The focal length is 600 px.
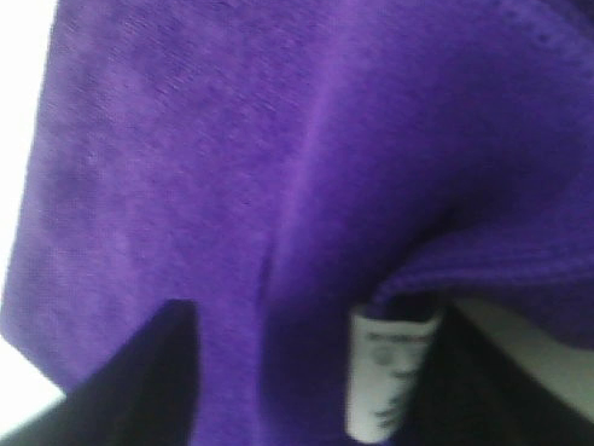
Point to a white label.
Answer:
[388, 383]

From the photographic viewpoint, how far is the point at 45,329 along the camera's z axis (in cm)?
18.0

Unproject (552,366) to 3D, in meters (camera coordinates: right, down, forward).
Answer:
(0.041, 0.023, 0.099)

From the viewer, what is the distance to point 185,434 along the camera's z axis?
0.360 ft

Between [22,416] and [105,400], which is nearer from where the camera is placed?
[105,400]

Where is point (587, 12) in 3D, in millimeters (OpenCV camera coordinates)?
(40, -29, 83)

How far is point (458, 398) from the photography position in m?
0.10

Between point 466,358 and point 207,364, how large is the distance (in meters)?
0.07

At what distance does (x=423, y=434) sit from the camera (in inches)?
4.56

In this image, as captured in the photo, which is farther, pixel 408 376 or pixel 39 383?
pixel 39 383

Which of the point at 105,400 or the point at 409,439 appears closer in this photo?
the point at 105,400

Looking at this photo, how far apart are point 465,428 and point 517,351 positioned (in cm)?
1.7

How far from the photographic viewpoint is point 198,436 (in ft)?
0.48

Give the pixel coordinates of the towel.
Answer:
[286, 161]

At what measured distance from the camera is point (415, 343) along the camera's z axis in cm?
10.5

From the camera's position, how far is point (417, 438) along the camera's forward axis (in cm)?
11.6

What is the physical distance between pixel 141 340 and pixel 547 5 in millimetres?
80

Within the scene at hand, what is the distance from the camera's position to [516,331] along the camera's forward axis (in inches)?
4.01
